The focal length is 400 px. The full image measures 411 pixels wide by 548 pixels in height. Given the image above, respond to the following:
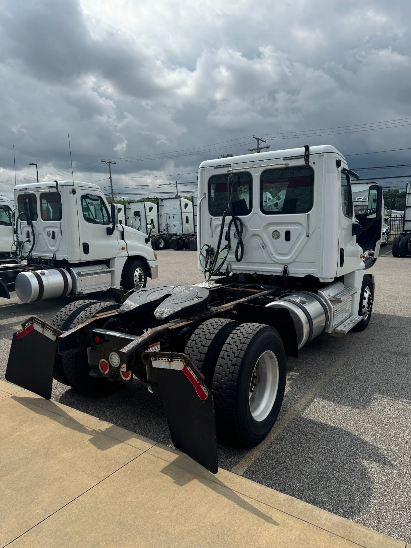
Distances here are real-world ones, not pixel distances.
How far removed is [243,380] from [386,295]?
8.05 m

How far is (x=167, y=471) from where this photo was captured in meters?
2.87

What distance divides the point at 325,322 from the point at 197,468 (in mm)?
2928

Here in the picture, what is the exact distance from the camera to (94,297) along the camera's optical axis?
1066cm

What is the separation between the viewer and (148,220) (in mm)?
29047

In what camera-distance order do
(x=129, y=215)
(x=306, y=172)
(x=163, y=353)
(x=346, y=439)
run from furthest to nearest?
1. (x=129, y=215)
2. (x=306, y=172)
3. (x=346, y=439)
4. (x=163, y=353)

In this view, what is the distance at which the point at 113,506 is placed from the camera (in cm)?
250

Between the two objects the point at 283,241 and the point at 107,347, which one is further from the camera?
the point at 283,241

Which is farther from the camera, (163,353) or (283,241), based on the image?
(283,241)

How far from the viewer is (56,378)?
4148mm

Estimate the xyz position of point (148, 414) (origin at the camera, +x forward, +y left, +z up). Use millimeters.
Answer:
(3854, 551, -1354)

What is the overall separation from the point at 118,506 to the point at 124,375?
1.08m

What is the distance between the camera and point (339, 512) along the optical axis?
8.27 ft

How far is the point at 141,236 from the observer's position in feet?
35.1

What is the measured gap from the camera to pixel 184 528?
2.31m

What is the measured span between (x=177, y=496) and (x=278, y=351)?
1505 mm

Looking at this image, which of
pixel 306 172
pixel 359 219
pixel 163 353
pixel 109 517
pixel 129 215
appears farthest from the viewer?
pixel 129 215

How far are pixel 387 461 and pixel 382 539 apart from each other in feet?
3.02

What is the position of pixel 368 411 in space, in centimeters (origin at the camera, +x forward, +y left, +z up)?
(393, -159, -135)

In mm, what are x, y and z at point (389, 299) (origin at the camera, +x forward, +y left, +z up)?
(9336, -4286, -602)

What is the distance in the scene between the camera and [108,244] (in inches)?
377

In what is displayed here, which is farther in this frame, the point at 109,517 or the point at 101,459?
the point at 101,459

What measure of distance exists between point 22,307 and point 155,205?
20804 millimetres
